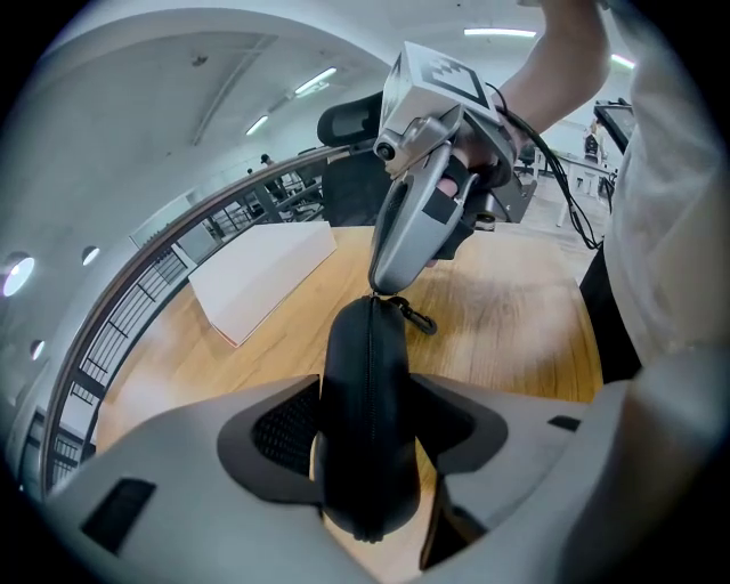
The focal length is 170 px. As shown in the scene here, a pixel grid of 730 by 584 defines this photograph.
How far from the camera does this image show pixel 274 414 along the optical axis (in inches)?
2.39

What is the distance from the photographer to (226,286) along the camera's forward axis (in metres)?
0.22

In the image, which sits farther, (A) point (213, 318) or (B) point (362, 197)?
(B) point (362, 197)

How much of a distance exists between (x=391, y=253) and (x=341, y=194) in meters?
0.60

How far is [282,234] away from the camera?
30.4 cm

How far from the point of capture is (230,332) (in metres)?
0.19

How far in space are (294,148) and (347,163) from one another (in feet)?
15.88

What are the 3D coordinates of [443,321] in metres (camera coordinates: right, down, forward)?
(0.082, 0.030, 0.167)

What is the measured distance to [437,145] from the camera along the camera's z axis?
85 mm

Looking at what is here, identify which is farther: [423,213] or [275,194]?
[275,194]

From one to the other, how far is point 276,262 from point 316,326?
0.363ft

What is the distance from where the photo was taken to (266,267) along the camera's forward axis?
0.22m

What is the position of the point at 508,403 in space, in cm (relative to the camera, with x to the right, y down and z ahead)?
(6.3, 4.9, 5.4)

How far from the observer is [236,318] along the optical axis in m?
0.20

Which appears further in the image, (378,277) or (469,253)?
(469,253)

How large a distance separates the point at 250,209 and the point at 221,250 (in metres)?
3.82

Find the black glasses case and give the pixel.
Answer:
(367,355)

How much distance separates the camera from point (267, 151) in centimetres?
376.4
